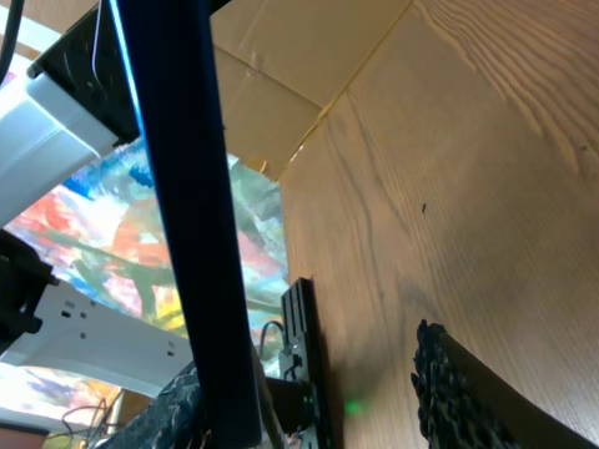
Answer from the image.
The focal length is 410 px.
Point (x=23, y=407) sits 1422 mm from the camera.
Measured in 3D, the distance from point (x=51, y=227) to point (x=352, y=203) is 816 mm.
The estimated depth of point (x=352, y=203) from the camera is 637 mm.
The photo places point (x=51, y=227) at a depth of 1040 mm.
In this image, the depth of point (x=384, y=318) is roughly 486 mm.
